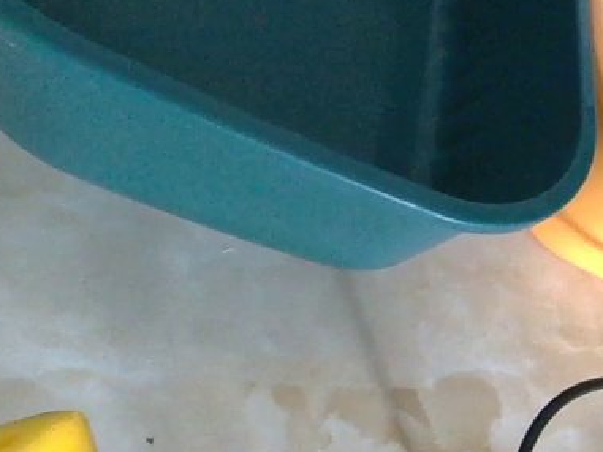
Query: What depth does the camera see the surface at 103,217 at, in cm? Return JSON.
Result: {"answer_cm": 16.5}
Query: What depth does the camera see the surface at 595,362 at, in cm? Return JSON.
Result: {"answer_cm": 21.5}
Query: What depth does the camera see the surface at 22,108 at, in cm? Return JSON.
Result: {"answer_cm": 13.2}
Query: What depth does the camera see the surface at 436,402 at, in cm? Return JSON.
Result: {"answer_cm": 18.2}
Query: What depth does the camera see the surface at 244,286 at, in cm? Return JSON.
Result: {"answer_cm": 17.3}
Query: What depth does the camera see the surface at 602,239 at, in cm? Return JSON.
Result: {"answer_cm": 19.8}
